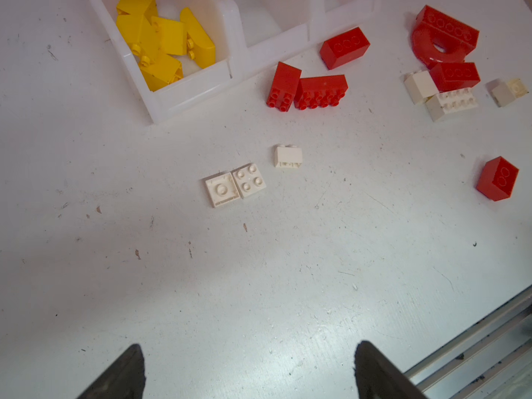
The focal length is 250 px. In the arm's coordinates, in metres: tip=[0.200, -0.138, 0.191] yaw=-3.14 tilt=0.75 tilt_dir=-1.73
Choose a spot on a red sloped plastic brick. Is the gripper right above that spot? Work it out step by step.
Red sloped plastic brick: pixel (344, 47)
Where the gripper would land: (218, 317)
Error right in the image: about 0.169 m
Error up in the image: about 0.337 m
Image right, in the arm's axes = (cos(yaw), sin(yaw)) = (cos(-3.14), sin(-3.14)) = (-1.000, -0.002)
Image up, in the arm's axes = (-sin(yaw), cos(yaw)) = (0.002, -1.000)
Move = error right * image right + error up * image up = 0.169 * (-1.000, -0.002) + 0.337 * (0.002, -1.000) = (-0.168, -0.337) m
New position = tip + move = (0.200, -0.138) + (-0.168, -0.337) = (0.032, -0.475) m
Length of the move = sqrt((-0.168)^2 + (-0.337)^2) = 0.377 m
Lined up (within 0.02 m)? 0.377 >= 0.02, so no
